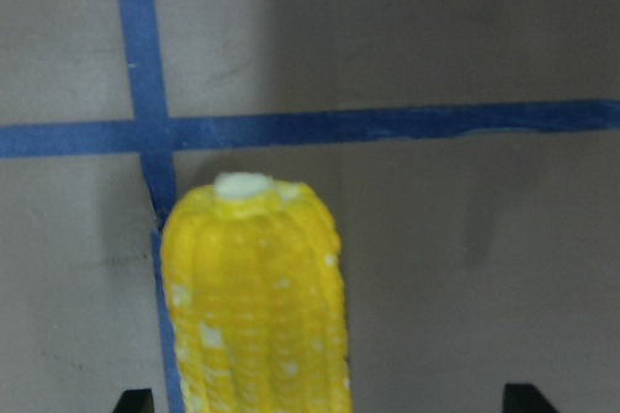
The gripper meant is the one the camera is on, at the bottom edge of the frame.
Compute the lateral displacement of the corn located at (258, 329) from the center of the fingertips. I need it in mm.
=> Left 17 millimetres.
